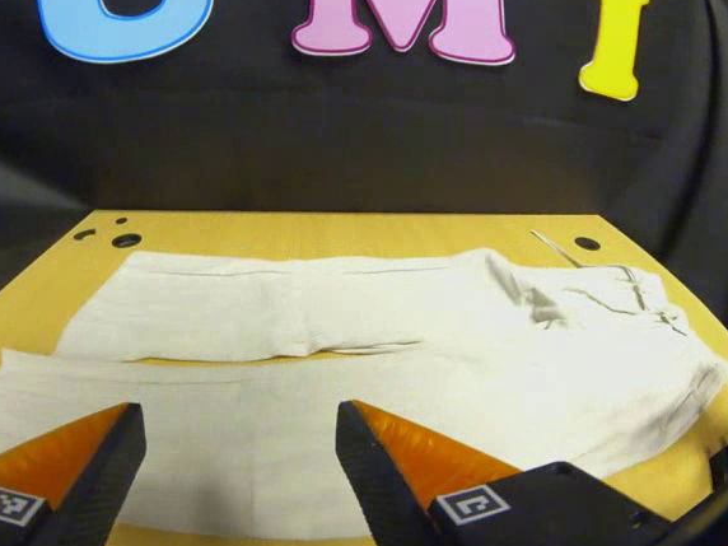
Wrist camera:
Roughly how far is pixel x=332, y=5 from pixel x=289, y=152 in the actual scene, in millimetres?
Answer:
It comes to 279 millimetres.
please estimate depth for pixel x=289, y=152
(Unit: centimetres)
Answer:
62.9 centimetres.
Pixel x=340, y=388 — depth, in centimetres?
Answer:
Close to 38.2 centimetres.
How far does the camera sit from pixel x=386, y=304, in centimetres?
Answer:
I'd say 51.5 centimetres.
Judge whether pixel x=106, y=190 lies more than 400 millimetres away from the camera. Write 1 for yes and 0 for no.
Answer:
1
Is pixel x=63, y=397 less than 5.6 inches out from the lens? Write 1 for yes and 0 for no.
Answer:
0
